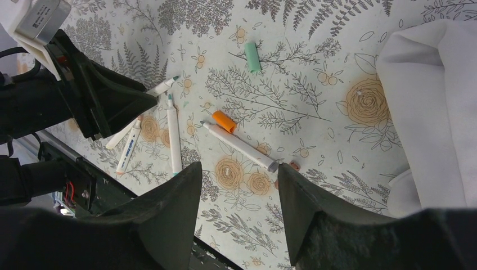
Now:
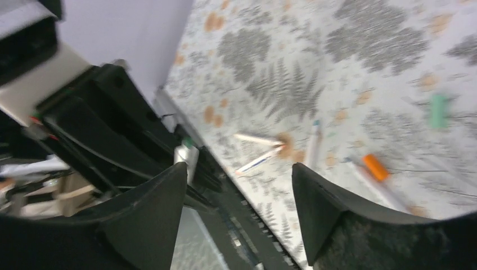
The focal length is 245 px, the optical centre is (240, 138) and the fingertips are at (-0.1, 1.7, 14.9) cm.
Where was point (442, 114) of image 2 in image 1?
[257, 59]
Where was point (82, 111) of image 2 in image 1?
out of view
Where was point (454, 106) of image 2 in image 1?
[262, 50]
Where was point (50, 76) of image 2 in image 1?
out of view
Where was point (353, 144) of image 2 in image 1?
[204, 106]
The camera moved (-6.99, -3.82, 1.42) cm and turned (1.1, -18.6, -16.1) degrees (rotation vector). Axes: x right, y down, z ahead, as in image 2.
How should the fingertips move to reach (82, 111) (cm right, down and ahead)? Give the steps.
Match in image 1: out of view, so can't triangulate
Depth: about 15.2 cm
Right of the camera = (x - centre x) * depth / focal length = (82 - 240) * 15.2 / 245 = -9.8 cm
Down from the camera = (y - centre y) * depth / focal length = (111 - 138) * 15.2 / 245 = -1.7 cm
From the fingertips = (right, down, depth) - fingertips = (-9.8, -1.7, 15.2) - (-0.1, 1.7, 14.9) = (-9.7, -3.4, 0.3) cm
Would closing now pinch that exact spot? no
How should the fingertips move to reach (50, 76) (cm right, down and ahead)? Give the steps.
Match in image 1: out of view, so can't triangulate
Depth: about 15.6 cm
Right of the camera: about -12.3 cm
Down from the camera: about -4.0 cm
From the fingertips = (right, down, depth) - fingertips = (-12.3, -4.0, 15.6) - (-0.1, 1.7, 14.9) = (-12.2, -5.7, 0.7) cm
Would closing now pinch that exact spot? no
